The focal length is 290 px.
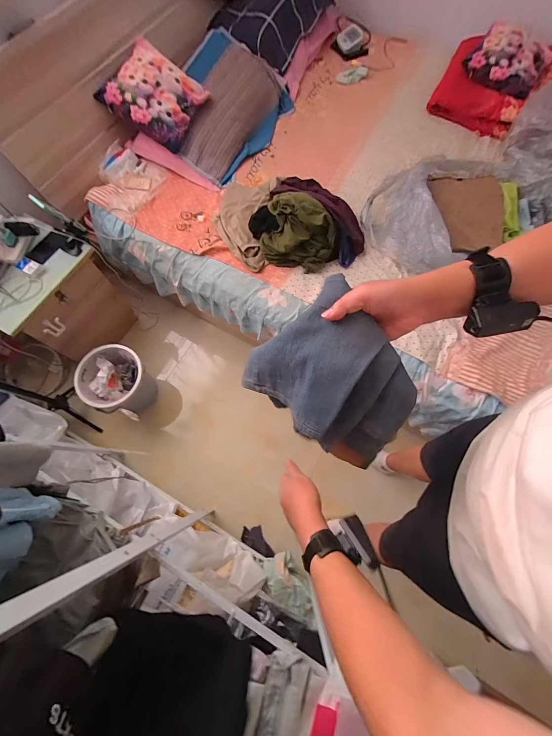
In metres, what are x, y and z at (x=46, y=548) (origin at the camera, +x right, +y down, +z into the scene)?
(-0.484, 0.381, 0.623)

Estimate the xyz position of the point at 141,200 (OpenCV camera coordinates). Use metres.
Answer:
(-0.524, -0.651, 1.148)

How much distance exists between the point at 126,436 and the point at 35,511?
0.978 metres

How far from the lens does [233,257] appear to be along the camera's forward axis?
3.694 ft

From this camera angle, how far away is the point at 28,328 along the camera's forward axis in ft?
3.273

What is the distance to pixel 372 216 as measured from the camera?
1.164 metres

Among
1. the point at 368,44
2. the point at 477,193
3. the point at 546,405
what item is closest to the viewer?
the point at 546,405

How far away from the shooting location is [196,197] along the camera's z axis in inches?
47.27

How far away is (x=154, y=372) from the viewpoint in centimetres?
201.0

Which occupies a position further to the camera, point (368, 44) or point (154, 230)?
point (368, 44)

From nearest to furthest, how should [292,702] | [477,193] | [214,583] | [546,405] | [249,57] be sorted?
[546,405], [292,702], [214,583], [477,193], [249,57]

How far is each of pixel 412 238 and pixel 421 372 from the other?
1.574 ft

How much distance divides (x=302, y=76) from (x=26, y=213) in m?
1.263

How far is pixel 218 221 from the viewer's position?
116.4cm

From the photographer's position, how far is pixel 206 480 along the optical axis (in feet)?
4.292

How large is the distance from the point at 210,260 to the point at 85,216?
1.933ft

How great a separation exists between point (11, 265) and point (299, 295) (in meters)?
0.991

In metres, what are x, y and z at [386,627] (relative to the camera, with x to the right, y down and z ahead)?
(0.114, 0.266, 0.303)

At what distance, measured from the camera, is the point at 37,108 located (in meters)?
1.009

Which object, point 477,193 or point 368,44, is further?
point 368,44

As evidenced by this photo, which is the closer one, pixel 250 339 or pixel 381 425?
pixel 381 425

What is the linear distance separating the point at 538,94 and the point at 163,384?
1.985 m

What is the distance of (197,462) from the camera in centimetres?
134.5
